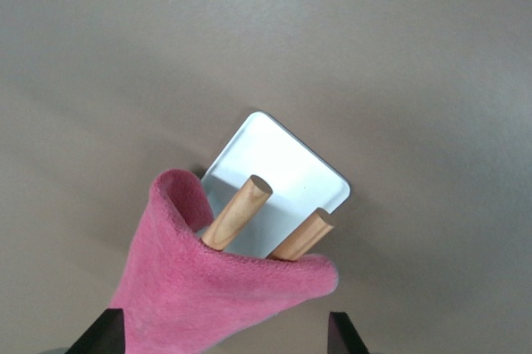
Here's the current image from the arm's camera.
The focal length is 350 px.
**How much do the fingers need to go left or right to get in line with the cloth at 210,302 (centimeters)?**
Roughly 1.3 cm left for the cloth at 210,302.

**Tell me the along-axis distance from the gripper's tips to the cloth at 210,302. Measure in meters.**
0.051 m from the fingertips.

